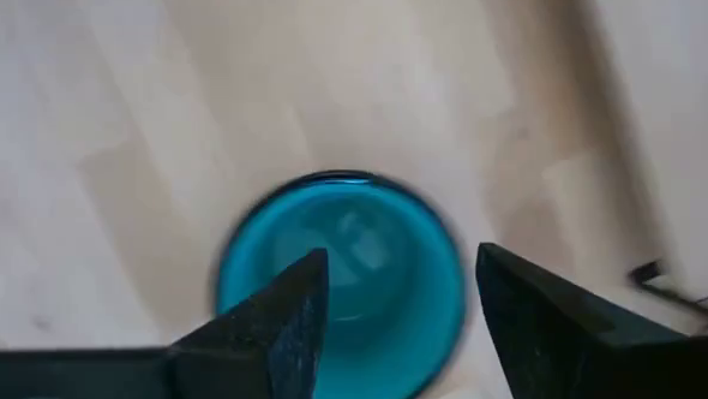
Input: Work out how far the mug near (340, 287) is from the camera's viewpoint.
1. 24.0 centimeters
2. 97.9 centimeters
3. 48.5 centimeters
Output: 1.
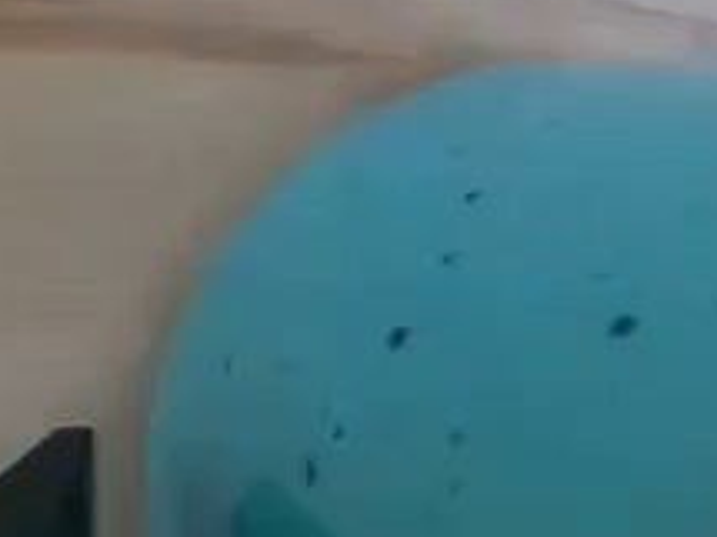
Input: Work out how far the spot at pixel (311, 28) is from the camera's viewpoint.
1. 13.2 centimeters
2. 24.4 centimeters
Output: 1.
